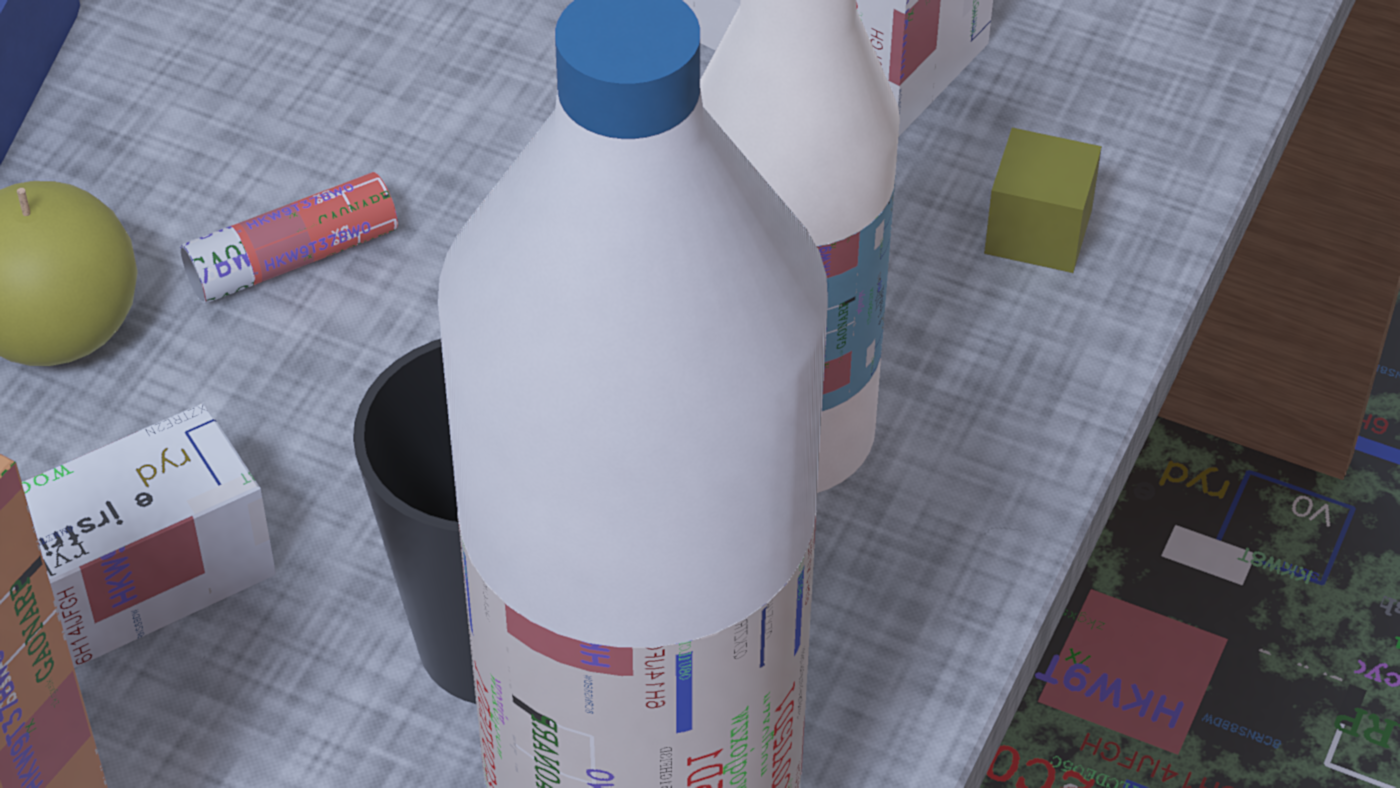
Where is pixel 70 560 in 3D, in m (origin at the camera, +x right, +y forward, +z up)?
(-0.182, 0.843, -0.048)

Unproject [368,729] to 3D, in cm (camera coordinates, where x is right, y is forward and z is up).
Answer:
(-9.8, 85.9, -9.9)

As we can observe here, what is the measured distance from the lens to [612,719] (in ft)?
2.340

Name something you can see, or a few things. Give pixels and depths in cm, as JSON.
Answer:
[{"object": "cube", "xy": [1042, 200], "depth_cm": 95.6}]

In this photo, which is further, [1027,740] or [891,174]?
[1027,740]

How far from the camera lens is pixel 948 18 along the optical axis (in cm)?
100.5

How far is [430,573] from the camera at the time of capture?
0.806 metres

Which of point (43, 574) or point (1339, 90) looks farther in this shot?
point (1339, 90)

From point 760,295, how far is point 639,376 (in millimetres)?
32

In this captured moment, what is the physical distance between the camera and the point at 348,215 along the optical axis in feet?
3.176

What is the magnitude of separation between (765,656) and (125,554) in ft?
0.746

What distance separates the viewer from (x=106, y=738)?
2.809 feet

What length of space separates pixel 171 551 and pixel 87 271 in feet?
0.354

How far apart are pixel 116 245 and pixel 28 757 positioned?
24.1 centimetres

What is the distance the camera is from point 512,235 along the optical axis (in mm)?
627

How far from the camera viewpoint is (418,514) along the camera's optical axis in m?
0.785

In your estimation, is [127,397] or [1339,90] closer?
[127,397]

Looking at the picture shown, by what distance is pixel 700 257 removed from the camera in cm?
61.9
